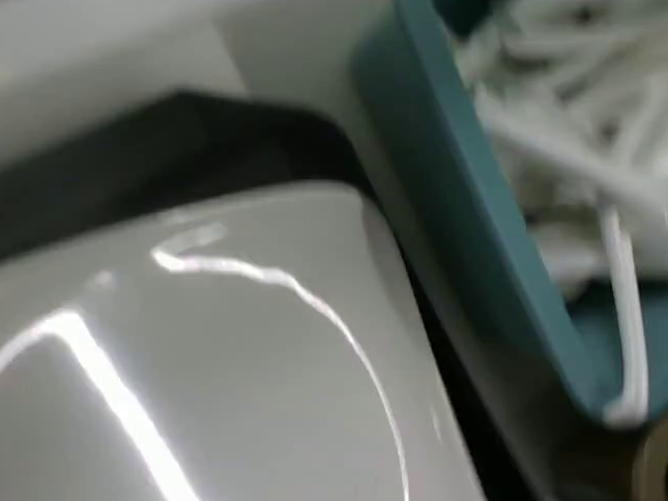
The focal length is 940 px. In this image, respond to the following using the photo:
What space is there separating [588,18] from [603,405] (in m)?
0.18

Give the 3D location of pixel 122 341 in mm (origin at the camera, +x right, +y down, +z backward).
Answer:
(-81, 35, -357)

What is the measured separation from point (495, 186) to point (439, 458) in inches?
5.27

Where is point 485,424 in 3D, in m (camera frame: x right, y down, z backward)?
(0.071, 0.082, -0.440)

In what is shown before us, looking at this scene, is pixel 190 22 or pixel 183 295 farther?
pixel 183 295

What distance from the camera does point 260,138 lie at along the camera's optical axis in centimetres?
40.2

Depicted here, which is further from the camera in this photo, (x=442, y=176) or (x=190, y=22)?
(x=442, y=176)

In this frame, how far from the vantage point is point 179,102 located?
37.8cm

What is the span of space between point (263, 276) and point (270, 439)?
68 millimetres

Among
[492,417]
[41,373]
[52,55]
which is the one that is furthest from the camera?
[492,417]

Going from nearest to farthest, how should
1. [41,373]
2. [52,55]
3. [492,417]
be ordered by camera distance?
[52,55] → [41,373] → [492,417]

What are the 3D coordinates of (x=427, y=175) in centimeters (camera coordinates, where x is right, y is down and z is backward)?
(3.9, -3.1, -39.3)

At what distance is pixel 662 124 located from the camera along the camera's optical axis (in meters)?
0.41

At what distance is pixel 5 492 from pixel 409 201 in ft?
0.69

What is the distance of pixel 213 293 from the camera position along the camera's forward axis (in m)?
0.38

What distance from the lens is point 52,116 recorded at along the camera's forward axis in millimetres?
350

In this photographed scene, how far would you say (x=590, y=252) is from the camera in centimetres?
41.1

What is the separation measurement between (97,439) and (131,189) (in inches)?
3.87

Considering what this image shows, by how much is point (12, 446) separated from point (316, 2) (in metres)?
0.23

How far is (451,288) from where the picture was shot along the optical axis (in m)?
0.44

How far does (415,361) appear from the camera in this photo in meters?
0.41

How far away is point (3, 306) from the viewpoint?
33.3 centimetres

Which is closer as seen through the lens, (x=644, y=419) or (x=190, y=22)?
(x=190, y=22)
